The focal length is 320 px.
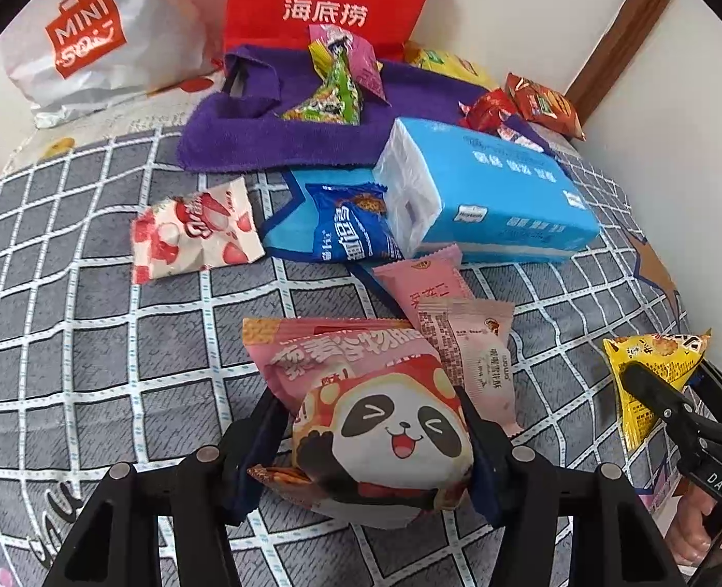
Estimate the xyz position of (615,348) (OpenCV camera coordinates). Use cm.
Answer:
(14.7, 3.0, 13.8)

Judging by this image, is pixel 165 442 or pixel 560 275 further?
pixel 560 275

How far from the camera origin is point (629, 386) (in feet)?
0.42

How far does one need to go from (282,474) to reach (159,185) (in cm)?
20.0

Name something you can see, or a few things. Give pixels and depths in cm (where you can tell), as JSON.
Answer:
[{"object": "blue packet", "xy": [349, 230], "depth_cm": 17.5}, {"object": "grey checked bedspread", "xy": [85, 339]}, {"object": "blue tissue pack", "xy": [484, 193], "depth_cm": 15.9}, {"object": "purple cloth", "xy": [266, 131], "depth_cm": 18.0}, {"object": "strawberry packet", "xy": [195, 230], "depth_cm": 14.3}]

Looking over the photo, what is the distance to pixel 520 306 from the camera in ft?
0.65

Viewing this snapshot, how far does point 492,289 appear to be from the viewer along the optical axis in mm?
199

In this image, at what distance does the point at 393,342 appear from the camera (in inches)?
3.82

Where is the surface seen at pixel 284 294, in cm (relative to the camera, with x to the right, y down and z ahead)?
(-3.9, 0.0, 15.9)

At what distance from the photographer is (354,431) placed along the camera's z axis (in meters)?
0.07

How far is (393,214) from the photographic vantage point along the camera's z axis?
19.7 cm

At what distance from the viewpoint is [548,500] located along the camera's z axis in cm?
5.1

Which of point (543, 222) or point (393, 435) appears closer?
point (393, 435)

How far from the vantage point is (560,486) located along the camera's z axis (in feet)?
0.18

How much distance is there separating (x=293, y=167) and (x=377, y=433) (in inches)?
7.67

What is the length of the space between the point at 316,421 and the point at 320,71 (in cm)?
34.1

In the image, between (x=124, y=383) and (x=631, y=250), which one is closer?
(x=124, y=383)

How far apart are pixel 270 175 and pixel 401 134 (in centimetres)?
9.1
